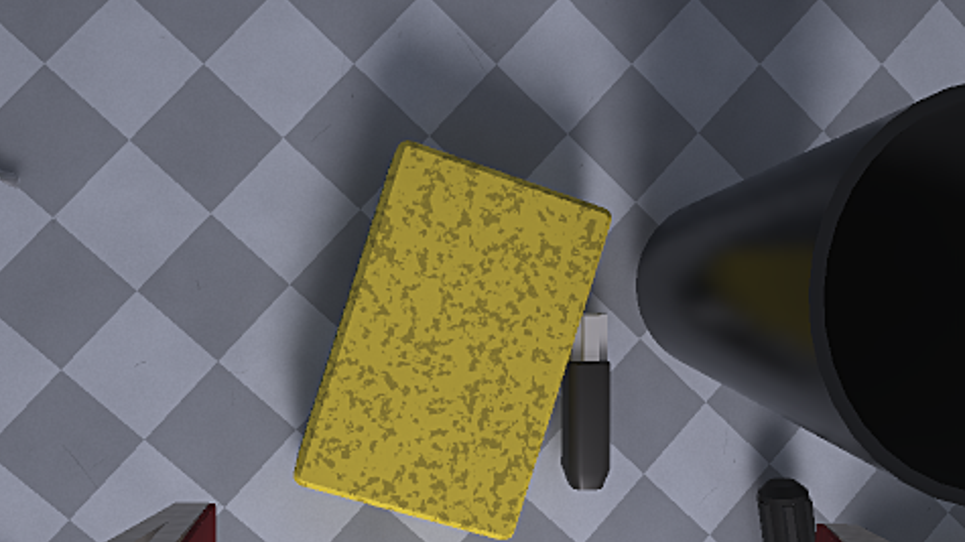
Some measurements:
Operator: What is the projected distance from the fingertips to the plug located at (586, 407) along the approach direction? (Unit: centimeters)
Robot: Looks like 12.2cm.
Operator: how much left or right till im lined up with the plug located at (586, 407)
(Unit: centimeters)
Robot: Probably 3.2cm right.
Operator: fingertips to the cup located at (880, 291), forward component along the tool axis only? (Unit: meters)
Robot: Around 0.115m to go.
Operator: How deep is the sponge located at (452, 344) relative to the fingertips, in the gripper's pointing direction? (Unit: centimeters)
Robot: Close to 10.7cm.
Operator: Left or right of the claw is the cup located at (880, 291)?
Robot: Right.
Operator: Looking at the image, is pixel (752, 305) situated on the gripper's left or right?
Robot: Right, judging by the image.
